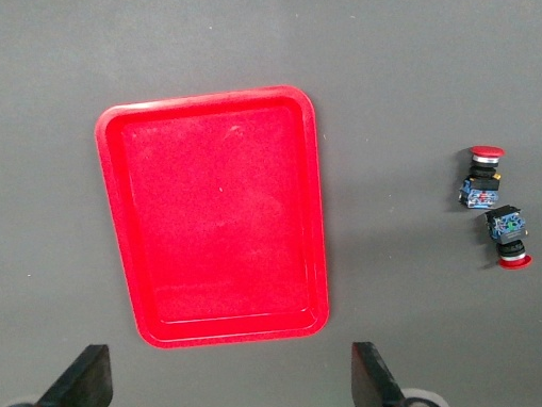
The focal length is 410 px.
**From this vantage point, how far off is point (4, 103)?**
19.8 inches

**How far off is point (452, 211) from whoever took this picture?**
21.7 inches

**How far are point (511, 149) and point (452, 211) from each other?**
4.1 inches

